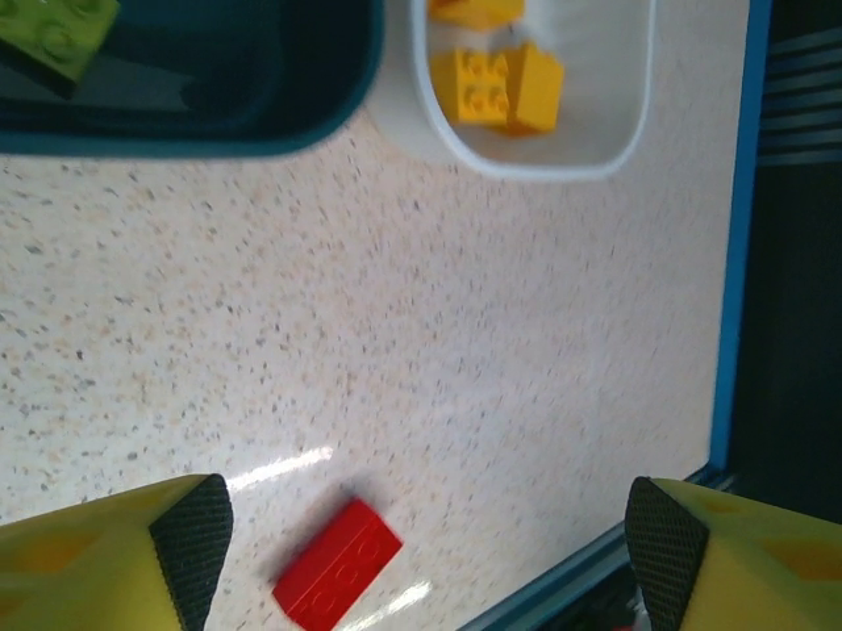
With col = int(2 * x / width), which index would the green lego at (59, 33) get, column 0 or column 1?
Column 0.
Turning the photo 90 degrees so its left edge becomes the bottom, would the green lego at (59, 33) be above or below the gripper?
Below.
A hand reaching in from which edge of the photo is less likely to knock the dark teal plastic bin at (208, 78), left or right?
Right.
In a 180-degree rotated copy of this photo, is the gripper to the left of the red lego at (320, 585)?
Yes.
